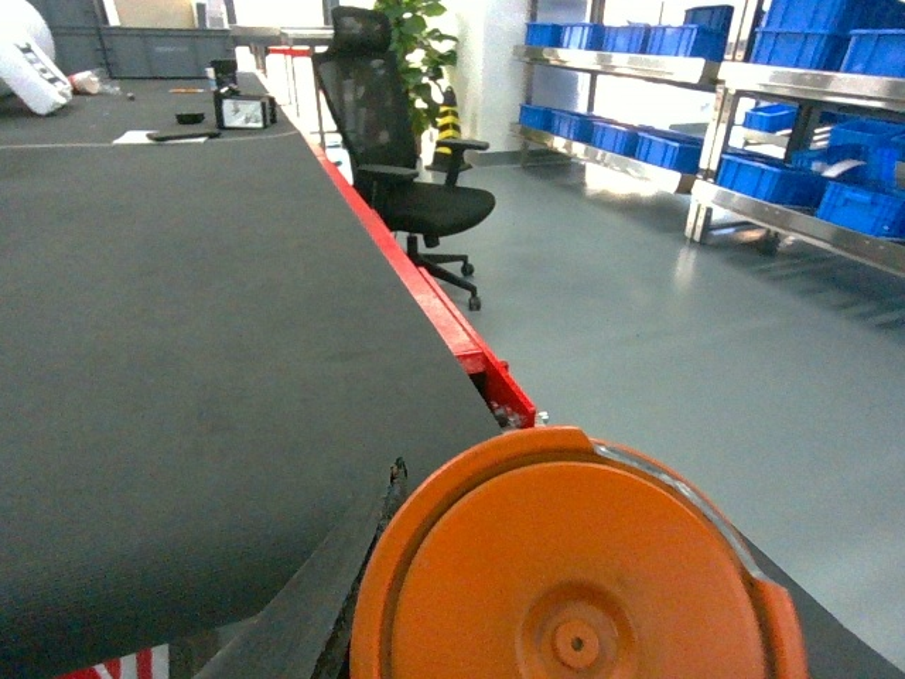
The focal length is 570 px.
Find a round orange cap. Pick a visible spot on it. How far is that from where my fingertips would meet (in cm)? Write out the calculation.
Where the fingertips would meet: pixel (513, 481), depth: about 10.1 cm
Round orange cap: pixel (566, 567), depth: about 6.5 cm
Forward = object depth - fingertip depth = 6.5 - 10.1 = -3.6 cm
Right of the fingertips: about 0.3 cm
Down from the fingertips: about 0.2 cm
Straight-line distance = sqrt(forward^2 + right^2 + down^2) = sqrt((-3.6)^2 + 0.3^2 + 0.2^2) = 3.6 cm
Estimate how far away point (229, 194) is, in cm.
103.2
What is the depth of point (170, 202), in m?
0.98
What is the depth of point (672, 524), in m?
0.07
